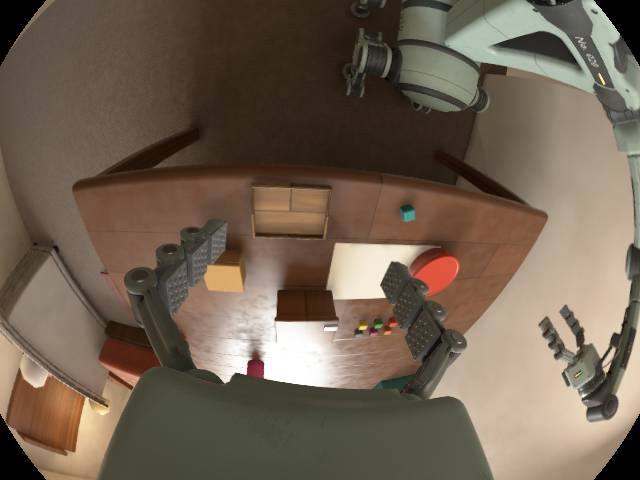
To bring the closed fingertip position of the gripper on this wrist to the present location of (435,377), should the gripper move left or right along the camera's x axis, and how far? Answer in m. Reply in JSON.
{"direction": "right", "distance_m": 0.051}

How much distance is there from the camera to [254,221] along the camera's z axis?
36.4cm

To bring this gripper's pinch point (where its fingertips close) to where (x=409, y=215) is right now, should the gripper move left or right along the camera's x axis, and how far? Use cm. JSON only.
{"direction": "right", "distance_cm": 17.2}

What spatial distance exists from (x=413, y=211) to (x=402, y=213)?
22 mm

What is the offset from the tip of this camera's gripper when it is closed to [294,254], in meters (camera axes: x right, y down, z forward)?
(-0.043, 0.018, 0.289)

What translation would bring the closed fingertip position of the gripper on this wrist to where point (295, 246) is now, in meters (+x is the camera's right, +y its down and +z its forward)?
(-0.040, 0.002, 0.277)

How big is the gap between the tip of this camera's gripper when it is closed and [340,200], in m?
0.244

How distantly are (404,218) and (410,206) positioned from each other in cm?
2.6

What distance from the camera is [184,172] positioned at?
12.45 inches

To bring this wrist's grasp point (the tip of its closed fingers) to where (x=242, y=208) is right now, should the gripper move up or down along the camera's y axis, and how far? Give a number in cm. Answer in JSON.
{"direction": "up", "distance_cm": 6.6}

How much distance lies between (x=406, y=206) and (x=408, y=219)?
2.5cm

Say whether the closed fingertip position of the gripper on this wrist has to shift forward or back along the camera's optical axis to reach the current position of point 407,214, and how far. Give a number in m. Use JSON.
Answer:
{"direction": "forward", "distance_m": 0.228}

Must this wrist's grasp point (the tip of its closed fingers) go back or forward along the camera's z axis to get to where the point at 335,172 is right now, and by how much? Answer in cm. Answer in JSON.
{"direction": "forward", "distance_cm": 20.6}

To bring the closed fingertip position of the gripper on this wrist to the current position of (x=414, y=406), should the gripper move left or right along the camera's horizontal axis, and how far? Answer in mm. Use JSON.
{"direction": "right", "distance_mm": 30}

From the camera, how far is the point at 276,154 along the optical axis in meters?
1.010

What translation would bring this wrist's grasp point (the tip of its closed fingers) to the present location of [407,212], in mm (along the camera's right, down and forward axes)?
(167, -61, 226)

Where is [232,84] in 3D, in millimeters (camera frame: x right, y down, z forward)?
(-400, -710, 771)

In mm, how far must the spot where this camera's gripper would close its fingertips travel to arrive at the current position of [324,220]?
241

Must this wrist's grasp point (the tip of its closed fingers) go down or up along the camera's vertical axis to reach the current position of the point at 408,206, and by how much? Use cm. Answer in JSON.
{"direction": "up", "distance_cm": 7.3}

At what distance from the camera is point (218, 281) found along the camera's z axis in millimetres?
395
